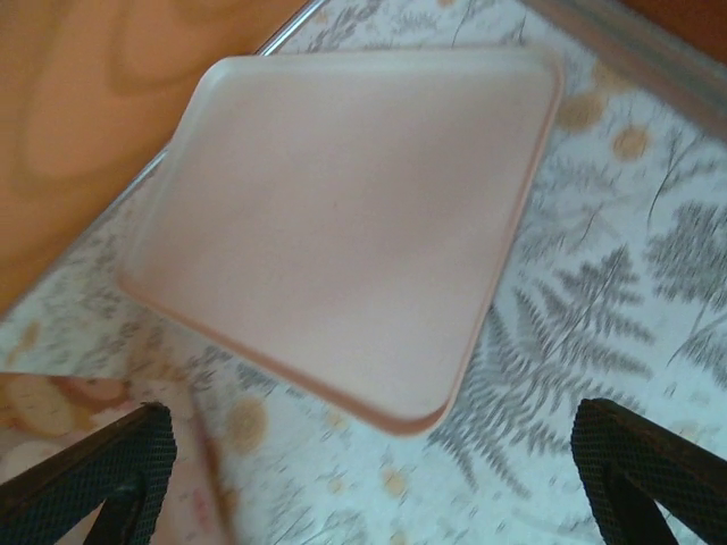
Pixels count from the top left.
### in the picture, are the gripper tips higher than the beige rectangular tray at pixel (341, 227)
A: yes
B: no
B

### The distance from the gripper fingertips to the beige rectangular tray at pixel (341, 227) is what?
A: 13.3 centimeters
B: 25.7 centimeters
B

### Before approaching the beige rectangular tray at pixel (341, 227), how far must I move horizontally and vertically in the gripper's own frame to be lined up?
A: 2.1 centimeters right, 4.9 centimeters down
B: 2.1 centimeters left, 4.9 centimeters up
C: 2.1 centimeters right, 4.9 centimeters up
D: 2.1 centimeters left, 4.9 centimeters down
D

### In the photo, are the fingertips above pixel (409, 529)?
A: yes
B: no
A

